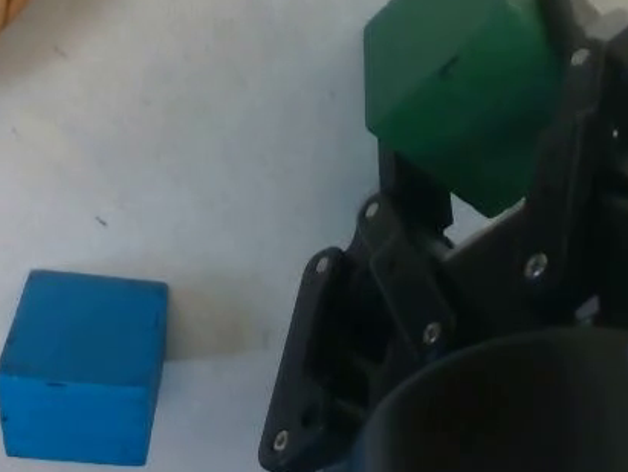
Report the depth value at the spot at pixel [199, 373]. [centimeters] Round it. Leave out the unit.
39
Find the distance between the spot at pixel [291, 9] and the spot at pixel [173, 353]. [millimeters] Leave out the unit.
168
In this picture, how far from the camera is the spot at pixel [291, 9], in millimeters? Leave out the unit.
267
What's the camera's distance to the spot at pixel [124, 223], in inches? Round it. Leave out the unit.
13
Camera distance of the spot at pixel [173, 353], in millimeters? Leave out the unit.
381
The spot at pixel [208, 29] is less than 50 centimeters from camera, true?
Yes.
